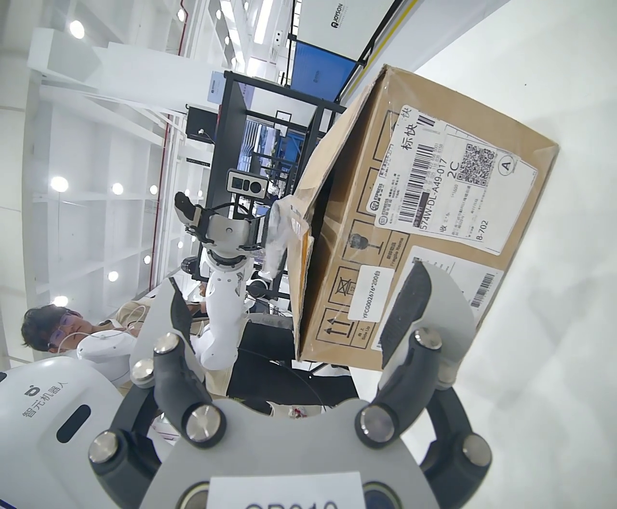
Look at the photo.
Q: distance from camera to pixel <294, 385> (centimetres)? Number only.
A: 94.3
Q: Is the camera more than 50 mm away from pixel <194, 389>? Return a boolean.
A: true
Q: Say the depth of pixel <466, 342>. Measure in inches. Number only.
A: 2.9
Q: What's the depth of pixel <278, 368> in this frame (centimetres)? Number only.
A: 95.1
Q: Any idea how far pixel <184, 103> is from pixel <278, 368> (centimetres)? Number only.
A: 414.6
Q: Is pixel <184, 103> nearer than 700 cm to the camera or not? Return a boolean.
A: true
